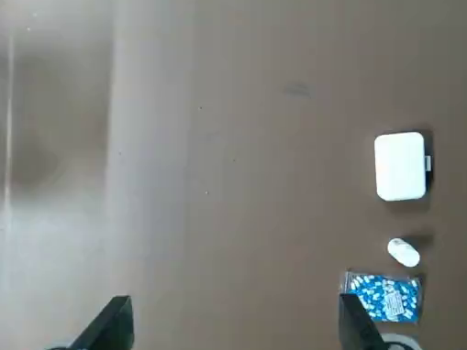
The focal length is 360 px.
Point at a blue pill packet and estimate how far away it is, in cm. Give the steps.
Location: (390, 298)
Endpoints: (379, 322), (383, 275)
Span in the image = sqrt((383 - 379)**2 + (322 - 275)**2) = 47 px
Real span ~ 8.3 cm
Distance = focal length * real span / span in the image = 360 * 8.3 / 47 = 63.6 cm
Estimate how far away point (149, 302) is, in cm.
62.2
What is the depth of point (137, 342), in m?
0.63
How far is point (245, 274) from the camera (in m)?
0.62
